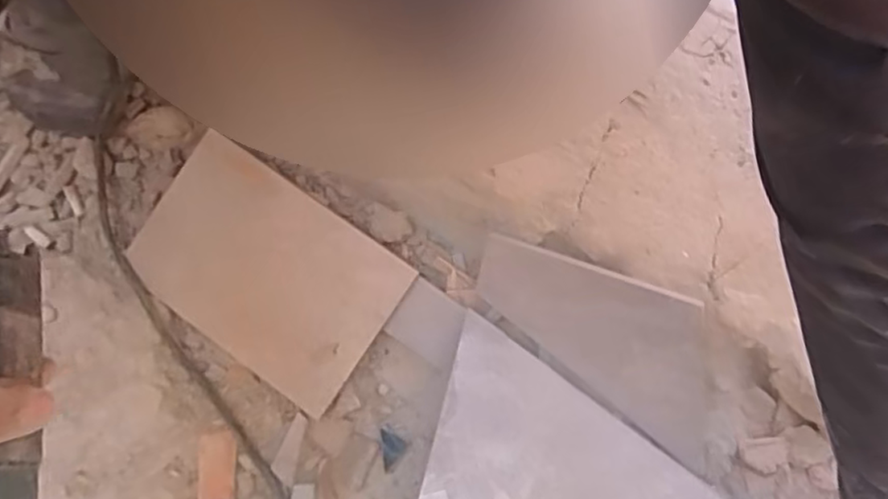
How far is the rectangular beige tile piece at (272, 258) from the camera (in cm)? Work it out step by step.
Endpoints: (160, 198), (372, 344)
Physical size ≈ 21.8 cm
Size in the image = √((372 - 160)² + (344 - 198)²) = 257 px
Focal length ≈ 640 px
Distance from the camera = focal length · physical size / size in the image = 640 · 21.8 / 257 = 54.3 cm
